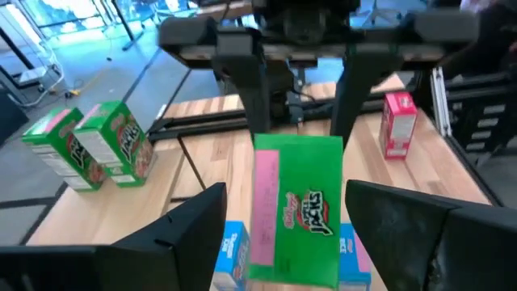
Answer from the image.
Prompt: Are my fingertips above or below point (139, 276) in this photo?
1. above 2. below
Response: 1

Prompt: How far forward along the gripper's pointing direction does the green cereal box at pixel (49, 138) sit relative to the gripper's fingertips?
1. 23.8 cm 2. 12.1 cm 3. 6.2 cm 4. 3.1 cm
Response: 1

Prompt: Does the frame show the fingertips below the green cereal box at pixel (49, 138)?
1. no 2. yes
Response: 2

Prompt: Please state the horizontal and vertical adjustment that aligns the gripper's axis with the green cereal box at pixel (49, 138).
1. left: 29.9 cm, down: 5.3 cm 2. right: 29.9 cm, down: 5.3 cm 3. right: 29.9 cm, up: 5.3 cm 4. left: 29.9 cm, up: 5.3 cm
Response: 1

